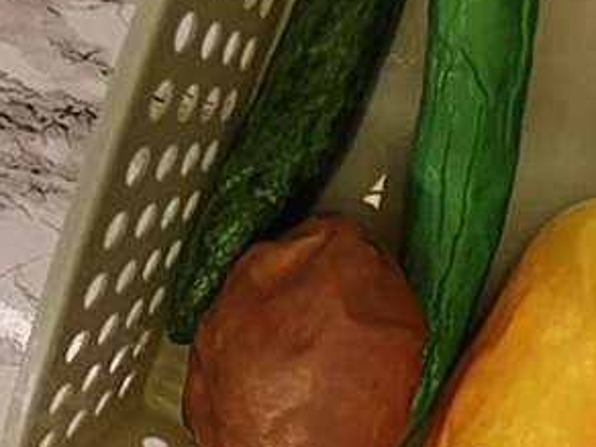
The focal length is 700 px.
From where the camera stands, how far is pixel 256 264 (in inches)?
6.60

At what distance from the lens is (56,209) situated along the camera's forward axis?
0.734 feet

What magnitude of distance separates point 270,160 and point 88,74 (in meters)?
0.074

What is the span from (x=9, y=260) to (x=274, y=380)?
0.400 ft

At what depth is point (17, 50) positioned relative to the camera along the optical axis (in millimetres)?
217

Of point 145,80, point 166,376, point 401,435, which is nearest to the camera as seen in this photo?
point 145,80

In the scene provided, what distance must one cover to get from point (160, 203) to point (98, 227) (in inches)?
1.08

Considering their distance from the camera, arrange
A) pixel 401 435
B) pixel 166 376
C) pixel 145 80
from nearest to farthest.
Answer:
1. pixel 145 80
2. pixel 401 435
3. pixel 166 376

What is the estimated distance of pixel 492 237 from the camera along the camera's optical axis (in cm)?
18.4

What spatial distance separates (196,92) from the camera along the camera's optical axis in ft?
0.514

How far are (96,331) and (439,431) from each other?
8.8 centimetres

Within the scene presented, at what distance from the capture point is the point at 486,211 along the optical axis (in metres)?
0.181

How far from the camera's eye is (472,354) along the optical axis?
0.174 metres

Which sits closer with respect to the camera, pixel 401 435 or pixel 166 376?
pixel 401 435

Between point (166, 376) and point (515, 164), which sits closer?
point (515, 164)

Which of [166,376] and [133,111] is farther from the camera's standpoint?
[166,376]

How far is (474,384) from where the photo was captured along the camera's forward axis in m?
0.165

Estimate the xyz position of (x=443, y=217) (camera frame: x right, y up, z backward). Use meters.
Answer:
(0.038, 0.001, -0.180)

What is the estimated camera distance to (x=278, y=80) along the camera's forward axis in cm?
18.1

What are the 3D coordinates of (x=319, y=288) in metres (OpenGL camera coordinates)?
(0.005, -0.015, -0.158)

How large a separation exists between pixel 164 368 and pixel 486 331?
0.104 meters

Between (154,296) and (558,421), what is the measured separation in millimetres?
111

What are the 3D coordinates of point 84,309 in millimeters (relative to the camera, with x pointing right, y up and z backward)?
(-46, -19, -147)
